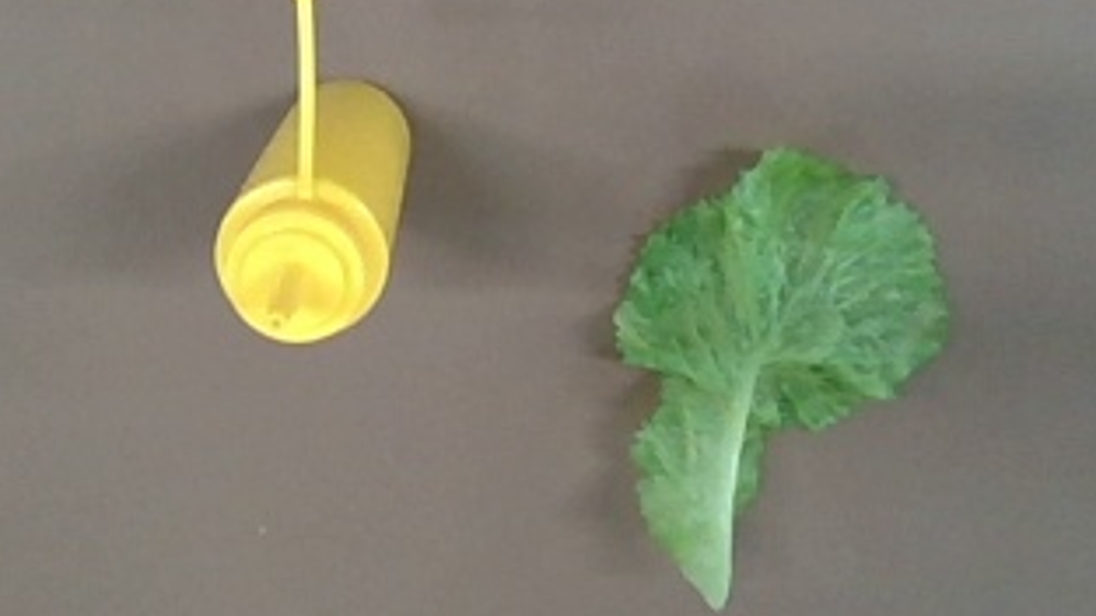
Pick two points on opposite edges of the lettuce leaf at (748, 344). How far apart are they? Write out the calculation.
Real span: about 14.2 cm
Edge pixels: (638, 475), (883, 187)
Span in pixels = sqrt((883 - 638)^2 + (475 - 187)^2) = 378 px
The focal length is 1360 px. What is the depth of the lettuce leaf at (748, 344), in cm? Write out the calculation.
Distance from the camera = focal length * real span / span in pixels = 1360 * 14.2 / 378 = 51.1 cm
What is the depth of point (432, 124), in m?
0.504
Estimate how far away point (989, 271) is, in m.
0.518
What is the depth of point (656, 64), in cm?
49.8
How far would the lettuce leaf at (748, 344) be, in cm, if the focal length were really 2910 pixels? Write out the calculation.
Distance from the camera = focal length * real span / span in pixels = 2910 * 14.2 / 378 = 109.3 cm
